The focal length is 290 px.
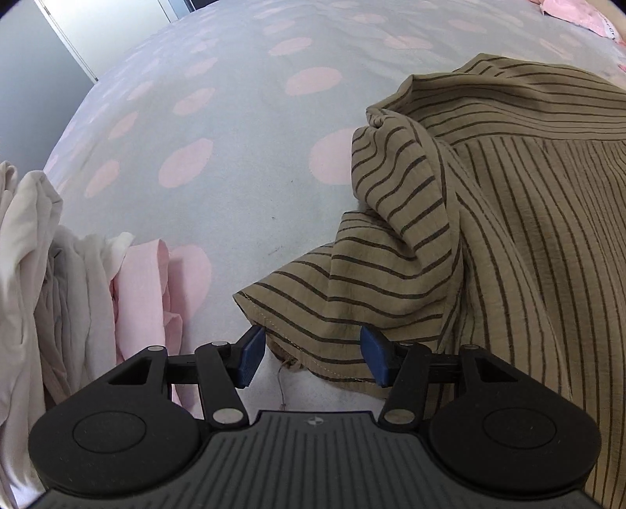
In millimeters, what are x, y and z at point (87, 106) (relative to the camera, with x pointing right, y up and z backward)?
(-673, 468, -582)

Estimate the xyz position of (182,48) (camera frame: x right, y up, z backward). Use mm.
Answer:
(-328, 537, -530)

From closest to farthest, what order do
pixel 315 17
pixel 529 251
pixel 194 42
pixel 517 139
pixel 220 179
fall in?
1. pixel 529 251
2. pixel 517 139
3. pixel 220 179
4. pixel 315 17
5. pixel 194 42

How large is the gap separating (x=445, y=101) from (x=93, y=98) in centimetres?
96.7

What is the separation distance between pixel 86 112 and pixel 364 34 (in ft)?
2.46

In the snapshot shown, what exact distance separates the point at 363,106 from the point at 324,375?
255mm

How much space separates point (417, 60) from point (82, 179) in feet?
1.77

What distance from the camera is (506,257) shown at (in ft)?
0.45

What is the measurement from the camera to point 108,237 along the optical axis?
0.27m

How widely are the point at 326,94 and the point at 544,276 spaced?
0.28 metres

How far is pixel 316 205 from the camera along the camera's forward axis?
22.6cm

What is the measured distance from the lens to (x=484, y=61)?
0.659ft

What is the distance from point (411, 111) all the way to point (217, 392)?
23.6cm

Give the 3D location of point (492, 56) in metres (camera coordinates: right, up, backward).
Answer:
(0.180, 0.207, -0.197)

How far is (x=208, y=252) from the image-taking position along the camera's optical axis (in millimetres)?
230

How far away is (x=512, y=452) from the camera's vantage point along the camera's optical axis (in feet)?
0.13

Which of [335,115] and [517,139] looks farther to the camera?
[335,115]

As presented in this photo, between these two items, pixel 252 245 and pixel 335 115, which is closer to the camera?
pixel 252 245

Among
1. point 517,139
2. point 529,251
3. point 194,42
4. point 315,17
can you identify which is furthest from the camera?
point 194,42

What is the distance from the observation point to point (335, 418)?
0.198ft

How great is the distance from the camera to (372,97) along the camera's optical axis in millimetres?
273

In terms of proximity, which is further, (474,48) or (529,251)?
(474,48)

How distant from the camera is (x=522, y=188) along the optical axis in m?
0.16
